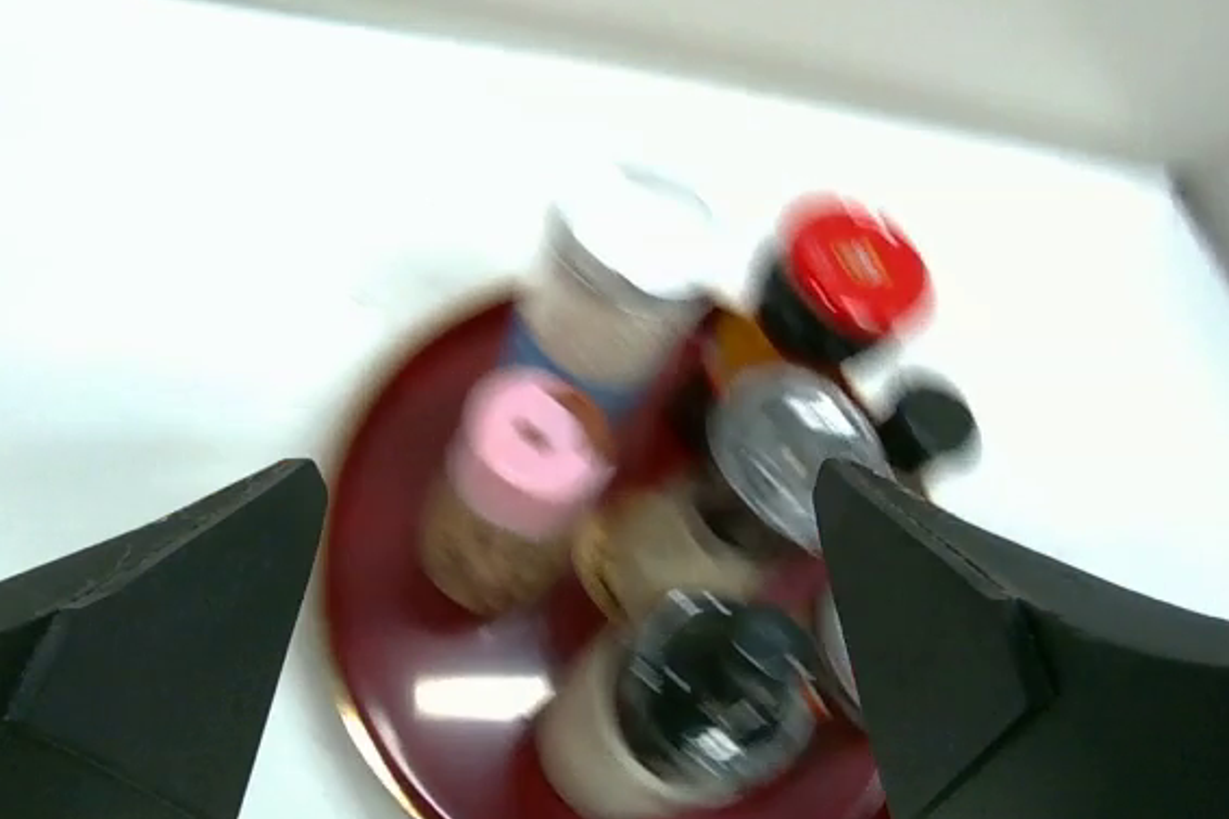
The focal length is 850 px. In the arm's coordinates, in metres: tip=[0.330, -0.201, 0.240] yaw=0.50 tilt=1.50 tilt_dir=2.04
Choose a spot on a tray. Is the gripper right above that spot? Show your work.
Tray: at (446, 687)
Going straight down, the gripper lands at: (393, 749)
Gap right in the image ≈ 0.019 m
Gap up in the image ≈ 0.026 m
Image right, in the arm's axes = (cos(yaw), sin(yaw)) = (cos(0.50), sin(0.50)) = (0.878, 0.479)
Image up, in the arm's axes = (-sin(yaw), cos(yaw)) = (-0.479, 0.878)
Move = gap right × image right + gap up × image up = 0.019 × (0.878, 0.479) + 0.026 × (-0.479, 0.878) = (0.004, 0.032) m
Target = tip + move = (0.330, -0.201) + (0.004, 0.032) = (0.334, -0.169) m
Distance to move = √(0.004² + 0.032²) = 0.032 m
Lined up (within 0.02 m)? 0.032 ≥ 0.02, so no
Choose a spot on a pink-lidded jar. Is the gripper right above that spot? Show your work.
Pink-lidded jar: at (528, 461)
Going straight down, the gripper lands at: (393, 749)
Gap right in the image ≈ 0.022 m
Gap up in the image ≈ 0.071 m
Image right, in the arm's axes = (cos(yaw), sin(yaw)) = (cos(0.50), sin(0.50)) = (0.878, 0.479)
Image up, in the arm's axes = (-sin(yaw), cos(yaw)) = (-0.479, 0.878)
Move = gap right × image right + gap up × image up = 0.022 × (0.878, 0.479) + 0.071 × (-0.479, 0.878) = (-0.015, 0.073) m
Target = tip + move = (0.330, -0.201) + (-0.015, 0.073) = (0.315, -0.128) m
Distance to move = √((-0.015)² + 0.073²) = 0.075 m
Lined up (within 0.02 m)? 0.075 ≥ 0.02, so no
